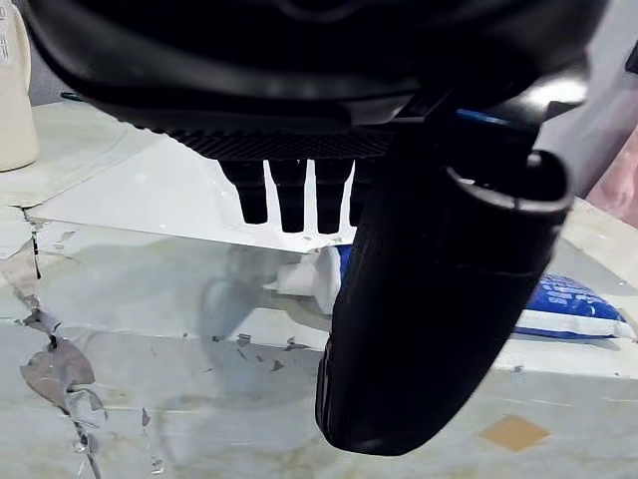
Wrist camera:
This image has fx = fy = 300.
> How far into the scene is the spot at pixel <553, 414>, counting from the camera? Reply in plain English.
The camera sees the spot at pixel <553, 414> at a depth of 0.167 metres.
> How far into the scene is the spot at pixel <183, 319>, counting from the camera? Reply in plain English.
The camera sees the spot at pixel <183, 319> at a depth of 0.139 metres.
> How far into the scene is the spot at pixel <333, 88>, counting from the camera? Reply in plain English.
The camera sees the spot at pixel <333, 88> at a depth of 0.050 metres.
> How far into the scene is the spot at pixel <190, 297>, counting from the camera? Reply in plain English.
The camera sees the spot at pixel <190, 297> at a depth of 0.150 metres.
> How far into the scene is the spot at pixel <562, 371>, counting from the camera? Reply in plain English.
The camera sees the spot at pixel <562, 371> at a depth of 0.157 metres.
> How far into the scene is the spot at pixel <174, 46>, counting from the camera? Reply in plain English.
The camera sees the spot at pixel <174, 46> at a depth of 0.044 metres.
